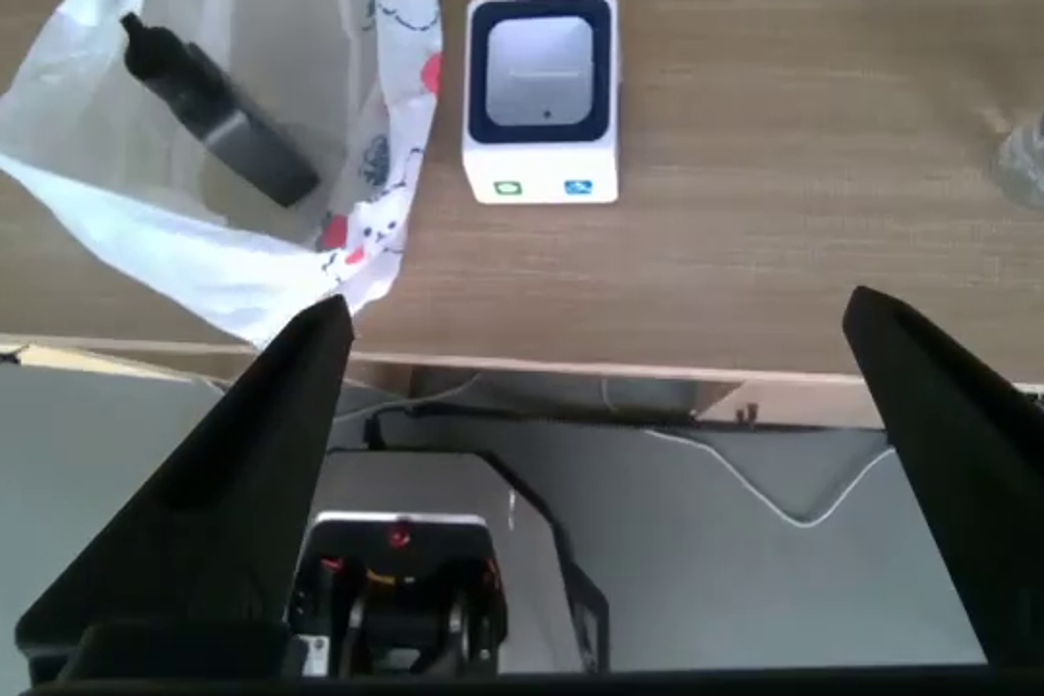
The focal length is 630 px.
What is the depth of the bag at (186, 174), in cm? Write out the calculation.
Real size: about 22.9 cm
Opposite edges: (8, 174), (418, 174)
Size in the image = 418 - 8 = 410 px
Depth = focal length * real size / size in the image = 630 * 22.9 / 410 = 35.2 cm
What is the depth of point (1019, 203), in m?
0.388
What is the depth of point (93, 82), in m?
0.403
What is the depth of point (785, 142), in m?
0.413
